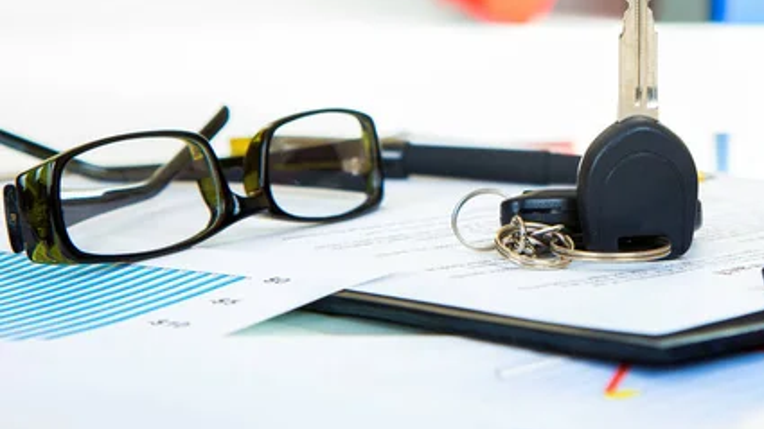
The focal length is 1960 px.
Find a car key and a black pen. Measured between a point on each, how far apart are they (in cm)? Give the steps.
Car key: pixel (639, 146), depth ≈ 48.2 cm
Black pen: pixel (479, 164), depth ≈ 64.8 cm
Gap across the image ≈ 4.5 cm
Depth gap = 64.8 − 48.2 = 16.6 cm
Distance = √(gap across the image² + depth gap²) = √(4.5² + 16.6²) = 17.2 cm
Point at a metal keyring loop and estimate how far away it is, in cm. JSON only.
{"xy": [612, 255], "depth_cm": 48.1}
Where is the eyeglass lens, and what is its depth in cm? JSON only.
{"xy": [141, 200], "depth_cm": 59.0}
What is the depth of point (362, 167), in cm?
58.9
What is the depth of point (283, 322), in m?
0.455
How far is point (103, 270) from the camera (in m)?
0.494
